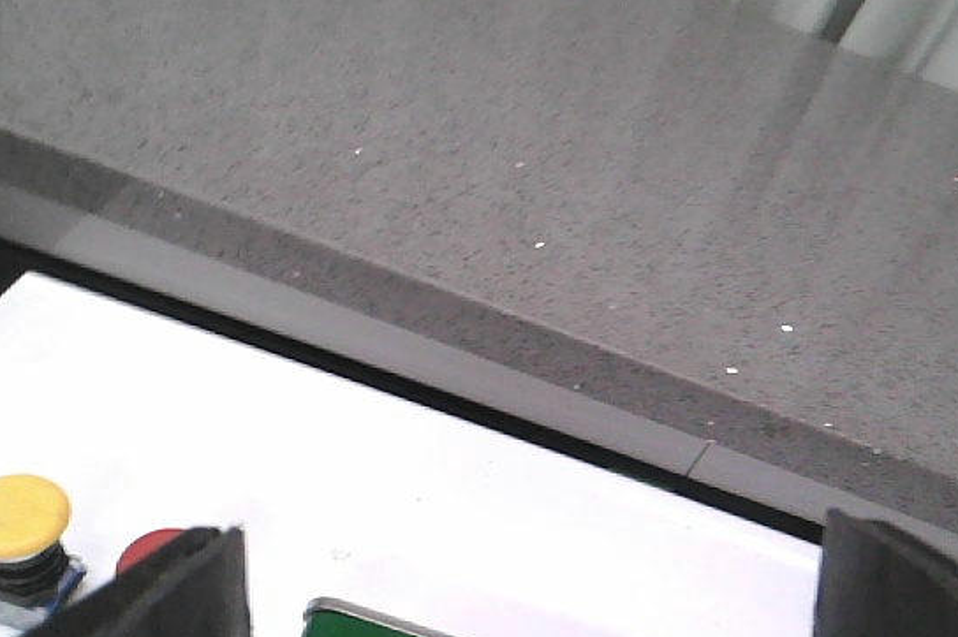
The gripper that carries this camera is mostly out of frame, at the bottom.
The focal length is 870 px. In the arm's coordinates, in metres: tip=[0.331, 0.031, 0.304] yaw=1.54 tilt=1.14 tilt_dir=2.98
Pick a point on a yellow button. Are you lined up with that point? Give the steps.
Yellow button: at (22, 511)
Going straight down, the gripper lands: below the image
Error right in the image ≈ -0.133 m
Error up in the image ≈ 0.141 m
Image right, in the arm's axes = (cos(yaw), sin(yaw)) = (cos(1.54), sin(1.54)) = (0.031, 1.000)
Image up, in the arm's axes = (-sin(yaw), cos(yaw)) = (-1.000, 0.031)
Move = error right · image right + error up · image up = -0.133 · (0.031, 1.000) + 0.141 · (-1.000, 0.031) = (-0.145, -0.129) m
Goal = tip + move = (0.331, 0.031) + (-0.145, -0.129) = (0.186, -0.098) m
Length of the move = √((-0.145)² + (-0.129)²) = 0.194 m
Lined up (within 0.02 m)? 0.194 ≥ 0.02, so no
